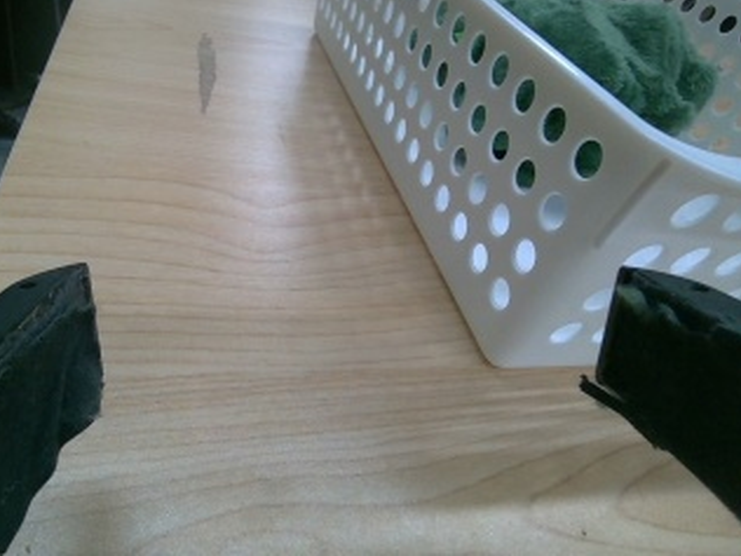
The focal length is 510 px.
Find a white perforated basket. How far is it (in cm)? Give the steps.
Position in the image: (535, 221)
Edge pixels: (554, 50), (554, 364)
Span in the image = 364 - 50 = 314 px
True span ≈ 9.1 cm
Distance from the camera = focal length * true span / span in the image = 510 * 9.1 / 314 = 14.8 cm
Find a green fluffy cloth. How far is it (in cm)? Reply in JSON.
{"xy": [622, 38], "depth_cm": 21.9}
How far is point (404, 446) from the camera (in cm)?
13.6
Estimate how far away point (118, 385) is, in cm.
13.1
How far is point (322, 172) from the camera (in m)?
0.219
